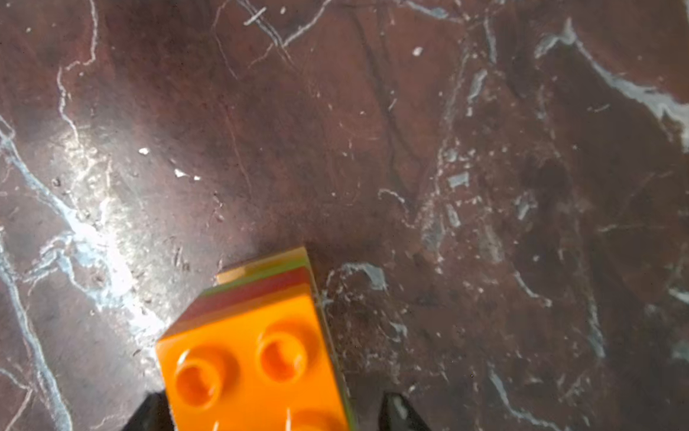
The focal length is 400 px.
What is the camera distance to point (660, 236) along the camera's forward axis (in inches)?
5.38

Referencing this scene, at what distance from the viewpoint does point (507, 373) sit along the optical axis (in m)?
0.144

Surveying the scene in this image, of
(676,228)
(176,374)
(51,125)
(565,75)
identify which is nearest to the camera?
(176,374)

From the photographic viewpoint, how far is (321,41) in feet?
0.336

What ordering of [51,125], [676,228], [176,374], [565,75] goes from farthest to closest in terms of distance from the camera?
[676,228]
[565,75]
[51,125]
[176,374]

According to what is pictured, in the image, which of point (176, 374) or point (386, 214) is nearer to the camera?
point (176, 374)

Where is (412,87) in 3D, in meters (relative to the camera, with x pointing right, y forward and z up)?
(0.017, 0.110, 0.033)

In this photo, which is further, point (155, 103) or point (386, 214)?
point (386, 214)

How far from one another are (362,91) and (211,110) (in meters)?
0.041

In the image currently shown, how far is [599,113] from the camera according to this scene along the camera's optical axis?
0.122 metres

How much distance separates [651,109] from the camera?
124 mm

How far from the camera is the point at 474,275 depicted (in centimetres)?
13.1

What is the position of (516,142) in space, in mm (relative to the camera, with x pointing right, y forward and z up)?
(46, 120, 20)

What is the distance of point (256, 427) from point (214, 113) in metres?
0.071

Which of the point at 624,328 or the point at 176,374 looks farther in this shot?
the point at 624,328

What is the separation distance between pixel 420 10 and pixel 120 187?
93 mm

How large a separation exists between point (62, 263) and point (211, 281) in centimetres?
4.5

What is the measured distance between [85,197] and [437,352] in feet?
0.384

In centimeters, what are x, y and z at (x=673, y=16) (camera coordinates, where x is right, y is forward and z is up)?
(8.3, 11.7, 4.8)

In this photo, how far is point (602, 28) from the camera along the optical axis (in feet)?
0.375

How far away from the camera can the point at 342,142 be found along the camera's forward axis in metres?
0.111

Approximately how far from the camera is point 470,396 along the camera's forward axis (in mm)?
145

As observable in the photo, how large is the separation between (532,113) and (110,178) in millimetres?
119
